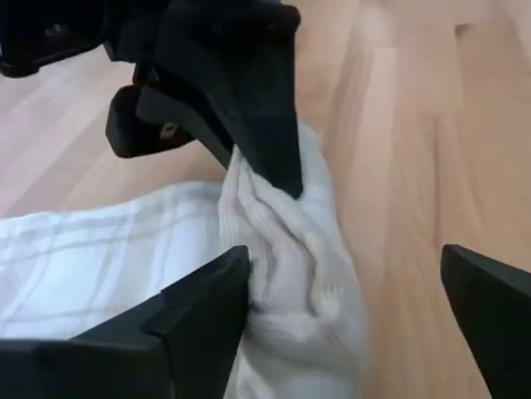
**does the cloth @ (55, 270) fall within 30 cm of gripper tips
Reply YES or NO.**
YES

